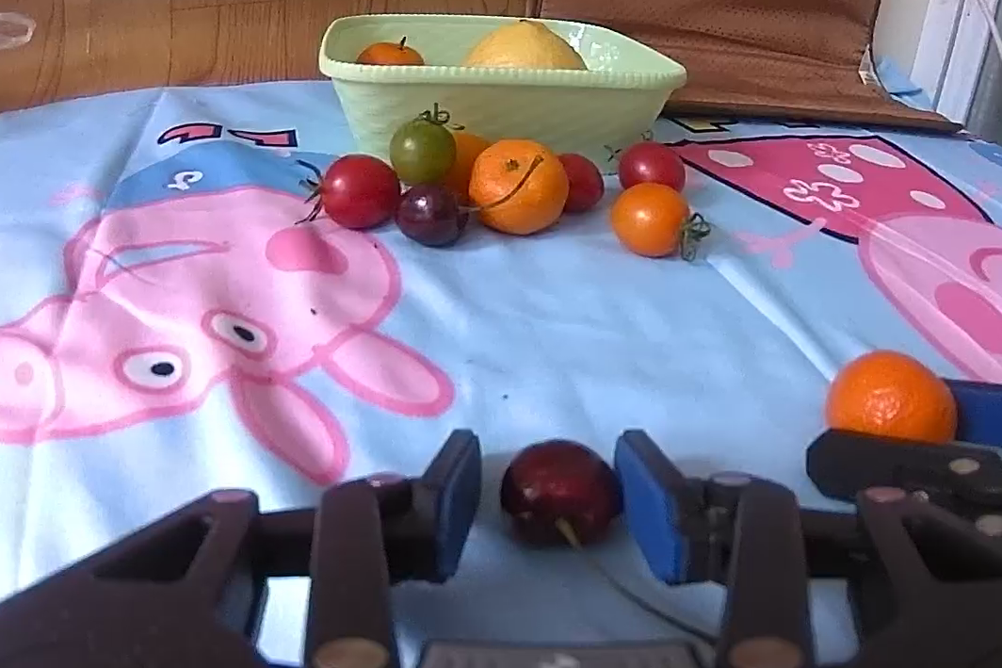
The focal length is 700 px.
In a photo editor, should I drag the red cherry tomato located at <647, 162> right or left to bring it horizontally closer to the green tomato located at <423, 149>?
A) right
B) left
B)

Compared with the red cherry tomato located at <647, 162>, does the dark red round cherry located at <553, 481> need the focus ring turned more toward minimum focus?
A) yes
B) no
A)

